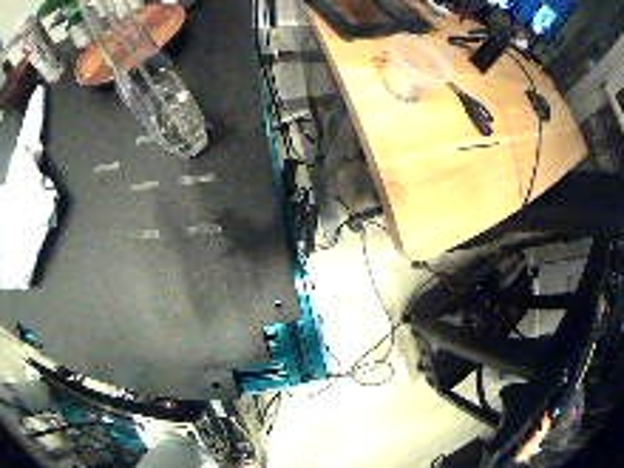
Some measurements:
How do point column 415, row 12 and point column 222, row 80 compare, which is closer to the camera? point column 222, row 80
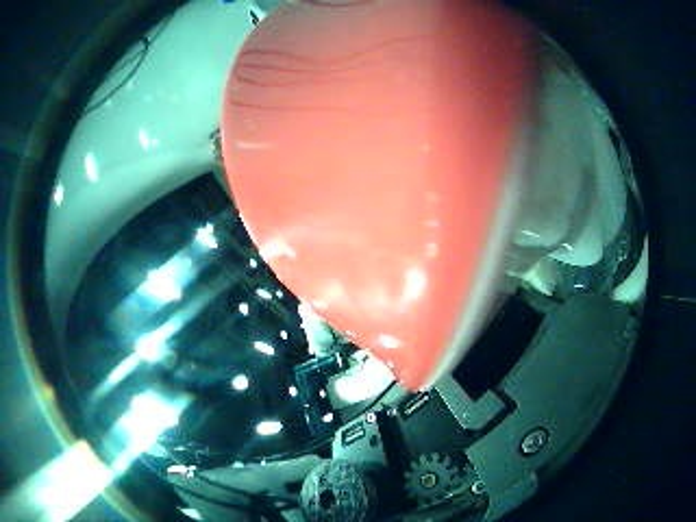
How do point column 301, row 368 and point column 214, row 329 compare, which is closer to the camera? point column 301, row 368
